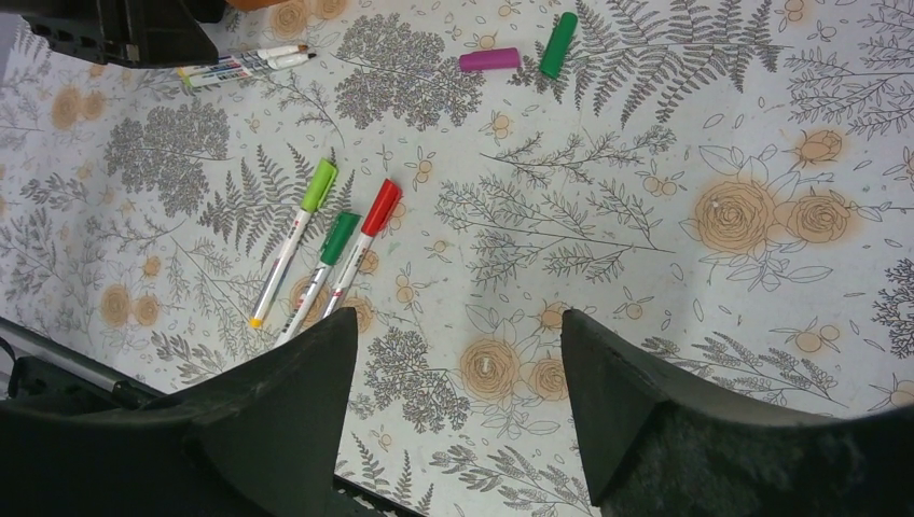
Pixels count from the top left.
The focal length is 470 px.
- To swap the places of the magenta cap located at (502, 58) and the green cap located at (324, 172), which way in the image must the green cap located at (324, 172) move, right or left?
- Right
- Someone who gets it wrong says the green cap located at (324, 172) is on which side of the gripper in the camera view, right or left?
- Right
